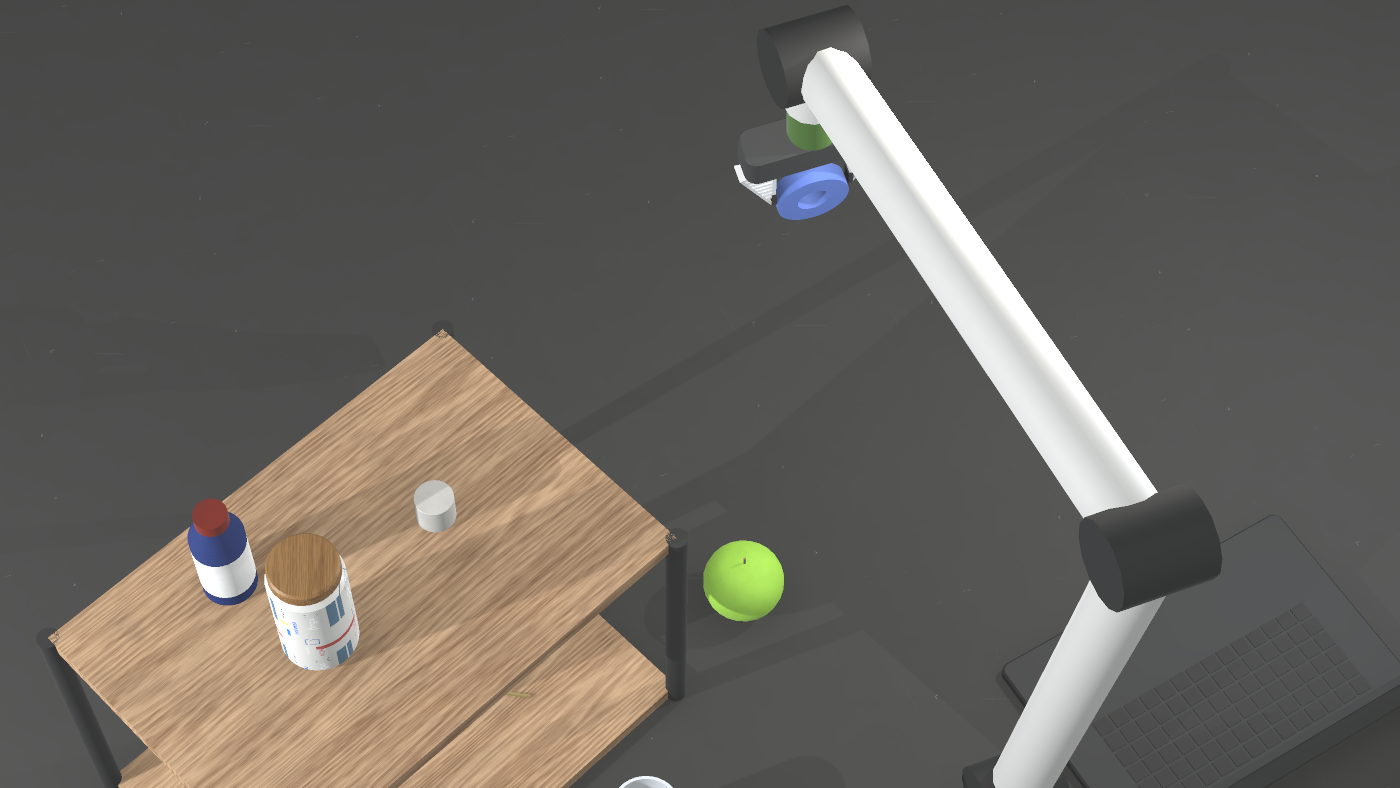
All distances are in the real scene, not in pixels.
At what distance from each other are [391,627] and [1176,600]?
33.07 inches

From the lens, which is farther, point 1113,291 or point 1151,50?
point 1151,50

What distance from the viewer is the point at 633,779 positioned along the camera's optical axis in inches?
95.61

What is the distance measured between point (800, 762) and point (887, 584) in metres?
0.219

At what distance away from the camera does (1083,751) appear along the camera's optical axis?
252.1 cm

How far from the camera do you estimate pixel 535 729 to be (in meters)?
2.522

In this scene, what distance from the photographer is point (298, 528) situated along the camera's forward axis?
2.293 metres

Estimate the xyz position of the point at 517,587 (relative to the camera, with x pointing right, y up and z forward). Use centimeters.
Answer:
(-16.1, -17.1, 226.4)

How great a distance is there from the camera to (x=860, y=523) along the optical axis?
2668 millimetres

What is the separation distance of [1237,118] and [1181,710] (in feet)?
2.519

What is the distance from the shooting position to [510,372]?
276.1 cm

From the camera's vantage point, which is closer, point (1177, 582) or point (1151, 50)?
point (1177, 582)

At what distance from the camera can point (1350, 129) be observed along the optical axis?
116.17 inches

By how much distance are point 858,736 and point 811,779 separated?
66 millimetres

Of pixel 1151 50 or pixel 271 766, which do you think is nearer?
pixel 271 766

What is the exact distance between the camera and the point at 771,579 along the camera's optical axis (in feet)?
8.394

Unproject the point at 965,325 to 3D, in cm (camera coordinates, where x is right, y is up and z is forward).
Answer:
(20.8, 5.4, 201.4)
